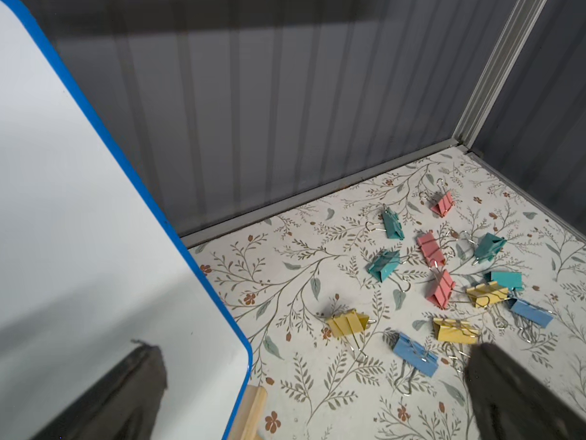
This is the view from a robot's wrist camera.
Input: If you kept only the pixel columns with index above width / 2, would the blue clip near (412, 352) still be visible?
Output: Yes
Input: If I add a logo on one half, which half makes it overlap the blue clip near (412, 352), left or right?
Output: Right
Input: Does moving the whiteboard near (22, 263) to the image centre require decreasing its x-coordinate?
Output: No
